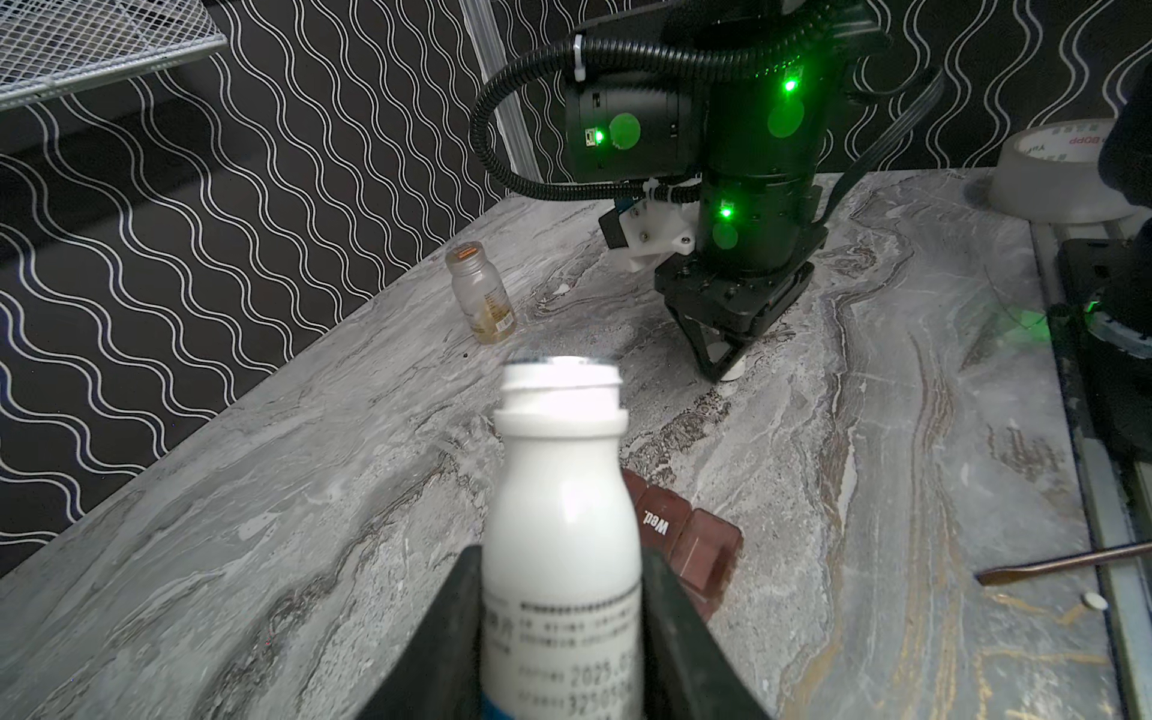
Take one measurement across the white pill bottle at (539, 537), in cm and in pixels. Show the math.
Actual size ≈ 3.0 cm
Opposite edges: (483, 537), (639, 537)
Size in the image = 639 − 483 = 156 px
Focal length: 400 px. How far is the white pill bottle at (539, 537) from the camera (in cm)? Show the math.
Distance from the camera = focal length × actual size / size in the image = 400 × 3.0 / 156 = 7.7 cm
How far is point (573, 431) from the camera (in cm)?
7.3
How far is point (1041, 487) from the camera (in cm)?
21.1
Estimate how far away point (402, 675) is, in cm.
6.3
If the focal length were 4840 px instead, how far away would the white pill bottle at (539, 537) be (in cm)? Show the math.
Distance from the camera = focal length × actual size / size in the image = 4840 × 3.0 / 156 = 93.1 cm
